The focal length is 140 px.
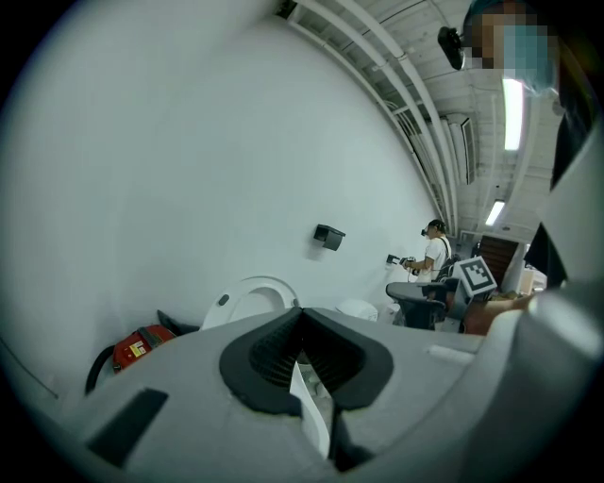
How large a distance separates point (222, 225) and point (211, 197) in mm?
146

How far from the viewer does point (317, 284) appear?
1.032 metres

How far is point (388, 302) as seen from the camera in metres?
1.821

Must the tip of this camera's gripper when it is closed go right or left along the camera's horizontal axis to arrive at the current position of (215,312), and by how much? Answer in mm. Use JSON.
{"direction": "left", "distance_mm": 275}

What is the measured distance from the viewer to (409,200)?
1707 millimetres

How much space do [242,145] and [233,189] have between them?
234 millimetres

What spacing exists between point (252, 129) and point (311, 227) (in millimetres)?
675

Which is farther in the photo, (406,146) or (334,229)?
(406,146)

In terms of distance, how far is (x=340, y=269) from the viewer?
3.735 ft

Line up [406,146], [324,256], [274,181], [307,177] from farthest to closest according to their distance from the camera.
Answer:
[406,146] → [324,256] → [307,177] → [274,181]

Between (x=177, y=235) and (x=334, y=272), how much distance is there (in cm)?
104.9

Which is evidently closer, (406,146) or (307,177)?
(307,177)

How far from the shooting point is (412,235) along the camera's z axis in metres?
1.960

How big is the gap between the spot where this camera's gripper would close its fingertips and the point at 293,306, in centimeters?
48.1

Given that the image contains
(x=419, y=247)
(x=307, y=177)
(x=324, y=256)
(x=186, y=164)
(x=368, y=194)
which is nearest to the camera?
(x=186, y=164)

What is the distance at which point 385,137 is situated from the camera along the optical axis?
48.69 inches

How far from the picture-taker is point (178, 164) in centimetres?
49.1

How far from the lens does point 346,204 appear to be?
106.0 centimetres

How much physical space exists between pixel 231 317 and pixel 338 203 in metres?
0.941

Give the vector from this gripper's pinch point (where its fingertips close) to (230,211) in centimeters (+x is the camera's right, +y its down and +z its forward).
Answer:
(-36.0, -18.7, 55.0)

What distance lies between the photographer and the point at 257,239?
0.752 meters

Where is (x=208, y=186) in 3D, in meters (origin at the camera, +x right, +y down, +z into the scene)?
(-0.443, -0.248, 0.583)

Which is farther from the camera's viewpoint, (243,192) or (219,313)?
(243,192)

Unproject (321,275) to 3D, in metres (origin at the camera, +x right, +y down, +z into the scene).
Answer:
(0.146, 0.279, 1.040)

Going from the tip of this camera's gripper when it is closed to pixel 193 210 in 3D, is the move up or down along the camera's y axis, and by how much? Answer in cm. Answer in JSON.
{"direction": "up", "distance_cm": 18.4}

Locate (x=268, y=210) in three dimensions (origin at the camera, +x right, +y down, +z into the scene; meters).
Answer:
(-0.181, -0.153, 0.759)

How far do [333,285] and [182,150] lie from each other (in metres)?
1.308
